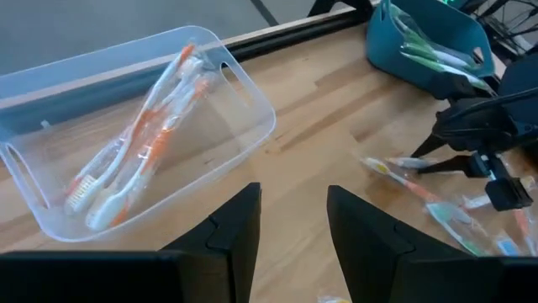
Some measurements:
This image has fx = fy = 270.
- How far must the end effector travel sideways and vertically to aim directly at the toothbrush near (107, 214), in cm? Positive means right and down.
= -14.1, 6.3
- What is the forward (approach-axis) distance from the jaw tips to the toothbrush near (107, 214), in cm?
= 8.8
